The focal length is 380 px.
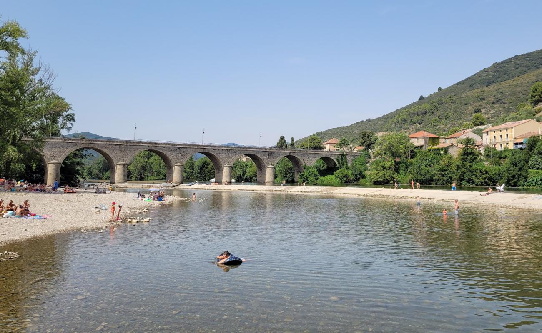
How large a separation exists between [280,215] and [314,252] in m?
13.3

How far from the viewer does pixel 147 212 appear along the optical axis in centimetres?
2941

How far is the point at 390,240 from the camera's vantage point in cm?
1805

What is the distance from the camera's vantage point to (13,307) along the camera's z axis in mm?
8945

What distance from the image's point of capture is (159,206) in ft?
113

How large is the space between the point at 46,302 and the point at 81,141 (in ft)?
178

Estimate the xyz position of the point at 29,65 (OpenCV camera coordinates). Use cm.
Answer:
(-2589, -1079, 4109)

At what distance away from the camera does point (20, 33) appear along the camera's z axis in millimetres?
29875

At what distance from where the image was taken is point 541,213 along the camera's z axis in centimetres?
2856

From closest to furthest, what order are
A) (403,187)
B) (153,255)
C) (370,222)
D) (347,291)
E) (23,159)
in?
(347,291), (153,255), (370,222), (23,159), (403,187)

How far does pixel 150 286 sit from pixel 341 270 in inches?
234

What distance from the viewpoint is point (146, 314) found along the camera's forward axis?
8805 mm

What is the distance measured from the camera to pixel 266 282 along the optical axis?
1123cm

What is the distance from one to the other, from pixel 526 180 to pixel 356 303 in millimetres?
58536

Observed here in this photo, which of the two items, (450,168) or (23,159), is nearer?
(23,159)

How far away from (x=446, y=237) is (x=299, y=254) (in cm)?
857

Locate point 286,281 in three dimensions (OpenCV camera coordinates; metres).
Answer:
(0.45, 3.39, 11.30)

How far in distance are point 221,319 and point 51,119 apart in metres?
61.3

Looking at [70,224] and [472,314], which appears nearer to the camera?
[472,314]

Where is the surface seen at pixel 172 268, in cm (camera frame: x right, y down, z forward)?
(-328, 339, 1276)

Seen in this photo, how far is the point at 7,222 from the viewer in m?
19.6

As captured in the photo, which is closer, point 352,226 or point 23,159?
point 352,226

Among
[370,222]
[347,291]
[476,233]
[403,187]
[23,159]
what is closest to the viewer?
[347,291]
